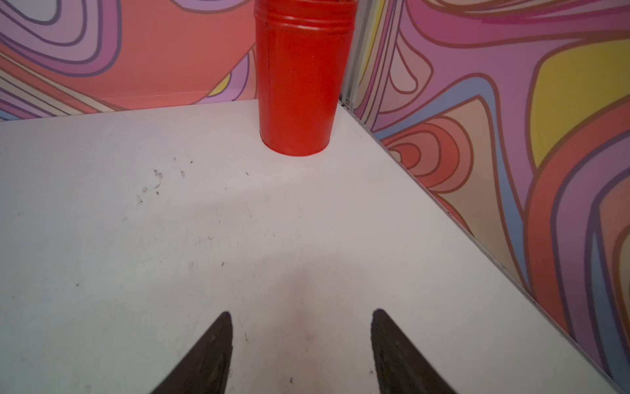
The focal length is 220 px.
TCP correction for the red cup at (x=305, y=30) ... Left: 0.1 in / up: 5.0 in
forward distance from fingertips along the gripper's axis to the red cup ... 8.0 in
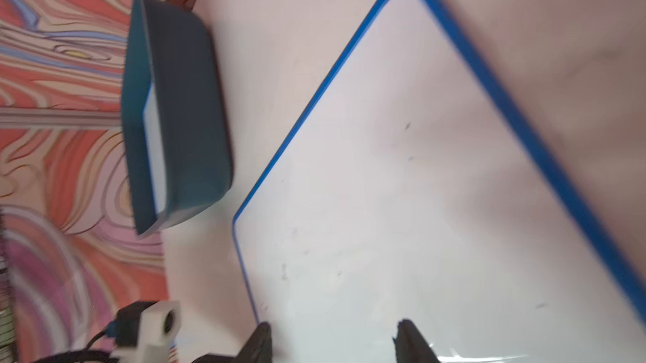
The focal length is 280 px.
TCP correction for the blue-rimmed whiteboard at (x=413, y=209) ... Right: 1.6 in / up: 0.2 in
forward distance from fingertips along the gripper's axis to the blue-rimmed whiteboard ... 2.7 in
